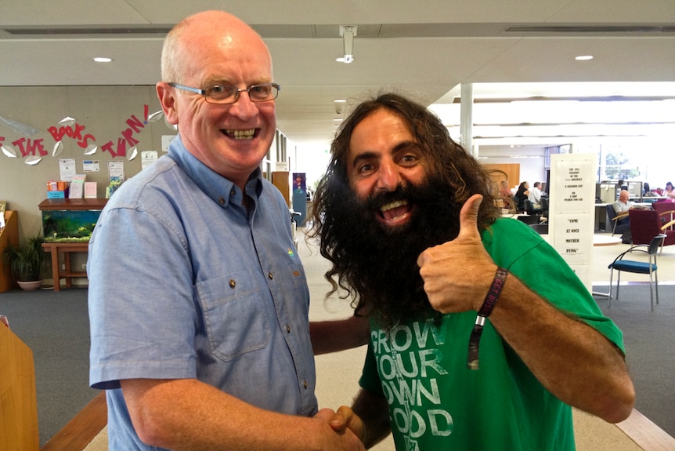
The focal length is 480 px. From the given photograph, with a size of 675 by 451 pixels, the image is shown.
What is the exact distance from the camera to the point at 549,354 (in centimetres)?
102

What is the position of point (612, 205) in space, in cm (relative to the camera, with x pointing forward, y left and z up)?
(1312, -748, 55)

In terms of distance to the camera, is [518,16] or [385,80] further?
[385,80]

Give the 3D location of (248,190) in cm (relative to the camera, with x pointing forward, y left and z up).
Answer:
(139, 26, 10)

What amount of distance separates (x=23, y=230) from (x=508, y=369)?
894cm

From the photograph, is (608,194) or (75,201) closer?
(75,201)

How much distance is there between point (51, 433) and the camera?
341 centimetres

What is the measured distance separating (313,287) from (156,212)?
257 inches

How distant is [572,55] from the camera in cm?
542

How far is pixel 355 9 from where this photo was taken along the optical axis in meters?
3.91

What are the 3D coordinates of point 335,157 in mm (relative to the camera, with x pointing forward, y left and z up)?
(1681, 7, 237)

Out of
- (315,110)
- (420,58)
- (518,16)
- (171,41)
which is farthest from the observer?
(315,110)

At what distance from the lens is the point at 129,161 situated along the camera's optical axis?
25.7 ft

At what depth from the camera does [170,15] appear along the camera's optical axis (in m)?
3.98

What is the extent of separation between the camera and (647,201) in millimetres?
16328

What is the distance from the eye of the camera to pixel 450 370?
1.18m

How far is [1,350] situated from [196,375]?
2061 mm

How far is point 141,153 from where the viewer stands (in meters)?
7.78

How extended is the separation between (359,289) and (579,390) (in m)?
0.71

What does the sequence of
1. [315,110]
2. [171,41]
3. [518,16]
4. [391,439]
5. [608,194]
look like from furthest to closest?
[608,194] > [315,110] > [518,16] > [391,439] > [171,41]

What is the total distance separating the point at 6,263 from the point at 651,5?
9.02m

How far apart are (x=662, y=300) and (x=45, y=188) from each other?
960cm

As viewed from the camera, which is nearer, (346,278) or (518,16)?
(346,278)
